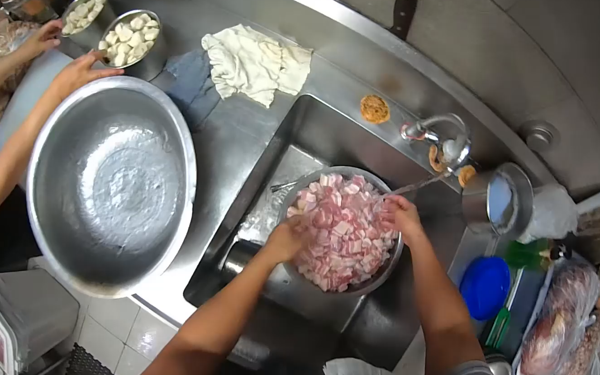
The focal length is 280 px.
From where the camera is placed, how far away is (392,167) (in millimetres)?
850

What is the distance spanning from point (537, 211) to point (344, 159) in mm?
605

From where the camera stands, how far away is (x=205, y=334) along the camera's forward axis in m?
0.372

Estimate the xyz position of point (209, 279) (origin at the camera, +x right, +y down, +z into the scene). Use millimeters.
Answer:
(-263, 269, 751)

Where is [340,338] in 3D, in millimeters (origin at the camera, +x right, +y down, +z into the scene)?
(134, 514, 845)

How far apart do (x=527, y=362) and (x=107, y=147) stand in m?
1.100

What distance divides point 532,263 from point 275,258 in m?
0.665

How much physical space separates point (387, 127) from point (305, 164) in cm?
36.9

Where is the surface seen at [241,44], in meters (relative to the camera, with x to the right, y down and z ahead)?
(-0.134, -0.324, 0.568)

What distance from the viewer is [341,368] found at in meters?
0.245

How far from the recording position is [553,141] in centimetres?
41.8

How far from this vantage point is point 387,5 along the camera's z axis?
40.0cm

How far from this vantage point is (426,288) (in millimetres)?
465

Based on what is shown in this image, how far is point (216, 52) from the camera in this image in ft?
1.743

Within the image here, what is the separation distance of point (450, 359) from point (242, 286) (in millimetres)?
363

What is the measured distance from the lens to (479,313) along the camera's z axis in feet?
1.810

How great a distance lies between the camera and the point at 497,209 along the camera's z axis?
53.4 cm

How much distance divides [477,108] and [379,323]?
0.713m

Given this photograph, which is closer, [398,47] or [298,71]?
[398,47]
